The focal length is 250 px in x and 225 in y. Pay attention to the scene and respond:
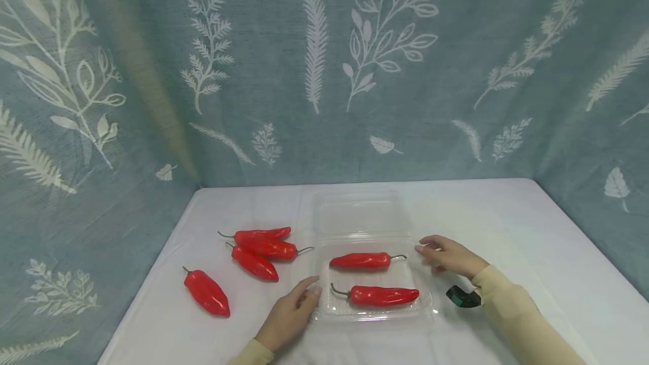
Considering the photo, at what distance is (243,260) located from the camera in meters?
0.528

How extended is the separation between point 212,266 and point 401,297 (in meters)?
0.389

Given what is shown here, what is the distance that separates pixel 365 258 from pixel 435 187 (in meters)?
0.329

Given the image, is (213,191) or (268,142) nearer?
(268,142)

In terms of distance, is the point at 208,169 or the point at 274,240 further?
the point at 208,169

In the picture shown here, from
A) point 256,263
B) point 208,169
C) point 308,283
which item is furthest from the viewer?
point 208,169

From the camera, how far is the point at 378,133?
0.626 metres

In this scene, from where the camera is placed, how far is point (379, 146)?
65.4 cm

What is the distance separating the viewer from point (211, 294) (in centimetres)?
47.6

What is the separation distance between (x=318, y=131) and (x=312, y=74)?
0.503ft

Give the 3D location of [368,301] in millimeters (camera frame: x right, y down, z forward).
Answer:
(61, 248, 469)

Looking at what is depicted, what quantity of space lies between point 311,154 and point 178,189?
1.154ft

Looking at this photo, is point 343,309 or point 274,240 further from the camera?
point 274,240

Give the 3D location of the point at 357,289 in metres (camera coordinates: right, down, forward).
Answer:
(0.041, 0.226, 0.471)

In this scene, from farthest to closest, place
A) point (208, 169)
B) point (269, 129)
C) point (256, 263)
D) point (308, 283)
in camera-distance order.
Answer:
point (208, 169) > point (269, 129) > point (256, 263) > point (308, 283)

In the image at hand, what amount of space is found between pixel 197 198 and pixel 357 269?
0.492m

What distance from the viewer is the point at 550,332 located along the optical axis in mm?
346

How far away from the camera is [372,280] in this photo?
52.0 cm

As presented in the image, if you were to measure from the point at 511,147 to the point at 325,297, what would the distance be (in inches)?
24.67

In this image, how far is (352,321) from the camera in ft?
1.520

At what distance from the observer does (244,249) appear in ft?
1.767

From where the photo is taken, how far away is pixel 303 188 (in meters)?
0.716

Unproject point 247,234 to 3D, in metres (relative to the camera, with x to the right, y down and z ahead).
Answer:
(-0.199, 0.133, 0.564)
